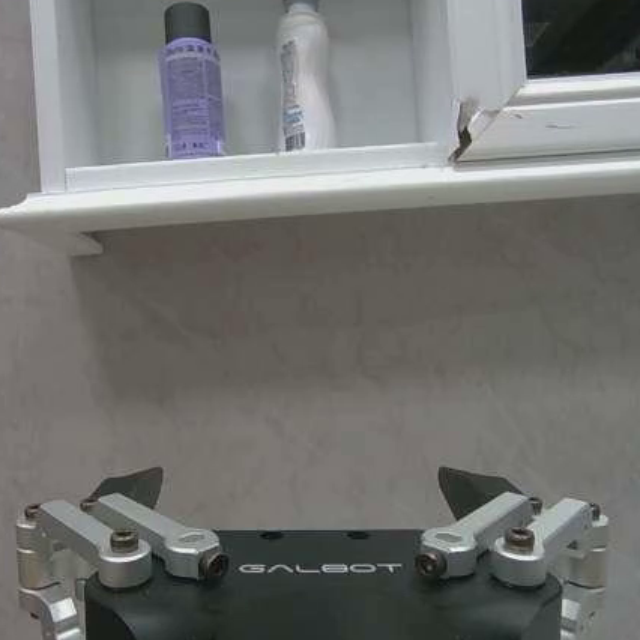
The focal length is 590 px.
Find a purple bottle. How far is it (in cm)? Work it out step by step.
Location: (190, 71)
Edge pixels: (161, 82), (219, 77)
Apparent span = sqrt((219 - 161)**2 + (82 - 77)**2) = 58 px
Real span ~ 4.2 cm
Depth = focal length * real span / apparent span = 590 * 4.2 / 58 = 42.7 cm
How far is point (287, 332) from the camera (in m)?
0.50
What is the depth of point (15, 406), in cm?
50.3
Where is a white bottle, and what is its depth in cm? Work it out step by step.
Location: (307, 125)
Edge pixels: (280, 65), (326, 64)
Apparent span = sqrt((326 - 280)**2 + (65 - 64)**2) = 46 px
Real span ~ 3.6 cm
Depth = focal length * real span / apparent span = 590 * 3.6 / 46 = 46.2 cm
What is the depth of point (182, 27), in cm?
42.4
